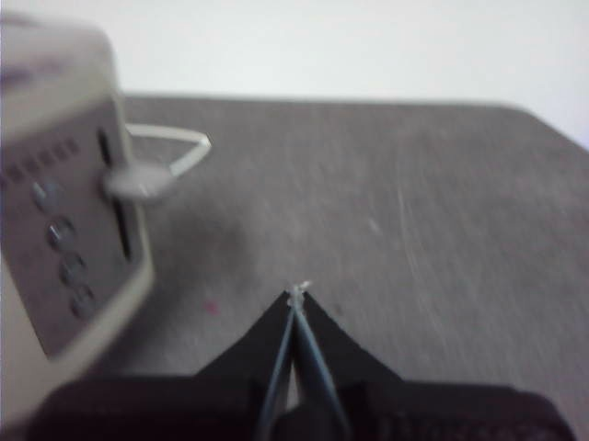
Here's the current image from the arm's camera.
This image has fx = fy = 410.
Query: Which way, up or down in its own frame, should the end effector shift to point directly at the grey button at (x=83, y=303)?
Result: down
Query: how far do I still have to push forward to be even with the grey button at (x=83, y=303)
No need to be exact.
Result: 6 cm
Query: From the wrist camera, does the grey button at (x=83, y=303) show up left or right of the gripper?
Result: left
